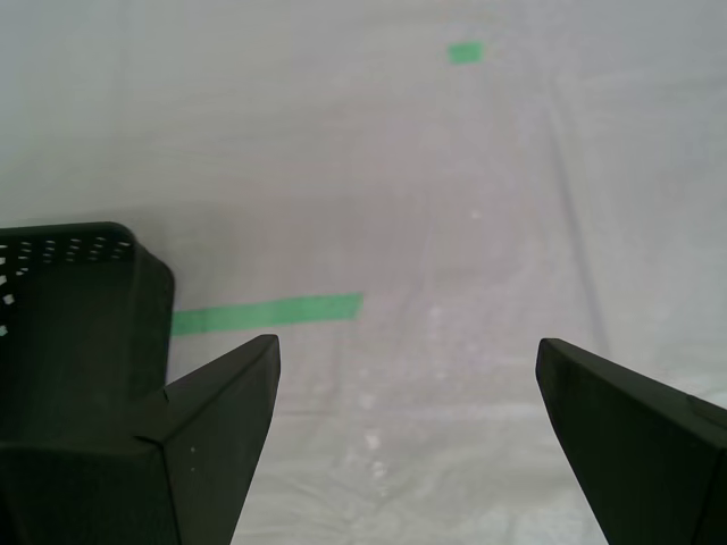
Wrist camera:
i need the depth for pixel column 41, row 395
Give it in centimeters. A rough figure will do. Tell me briefly.
Looks like 31 cm.
Is pixel column 701, row 433 more remote from the camera than pixel column 419, row 133?
Nope.
What's the 3D distance pixel column 166, row 249 to pixel column 658, row 127 in centimeters? A rough figure will do. Tell me briefly.
Roughly 40 cm in a straight line.
Find the depth of pixel column 166, row 249. Give it in centimeters. A rough figure will do. Tell me briefly.
Maybe 34 cm.
distance from camera to pixel column 707, row 80 in centimeters? A rough figure will do. Tell me briefly.
Looks like 35 cm.
